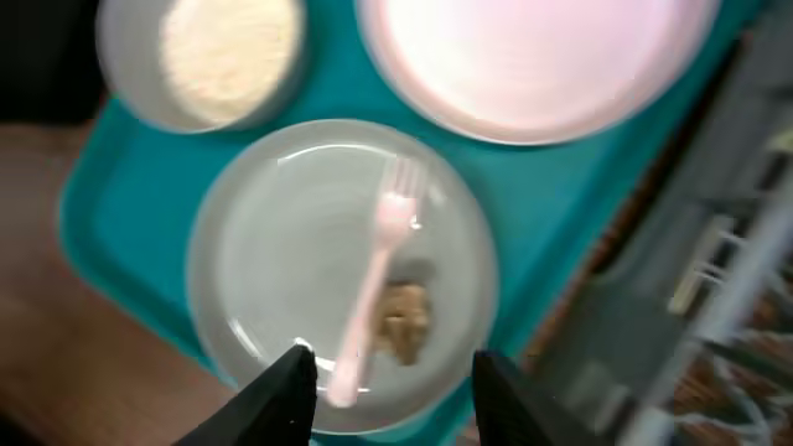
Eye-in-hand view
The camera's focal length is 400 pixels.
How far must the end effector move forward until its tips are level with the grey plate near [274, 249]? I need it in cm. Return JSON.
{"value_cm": 15.7}

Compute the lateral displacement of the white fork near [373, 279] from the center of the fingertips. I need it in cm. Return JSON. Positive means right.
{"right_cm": -1.3}

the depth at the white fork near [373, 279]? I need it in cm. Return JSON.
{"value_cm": 24.6}

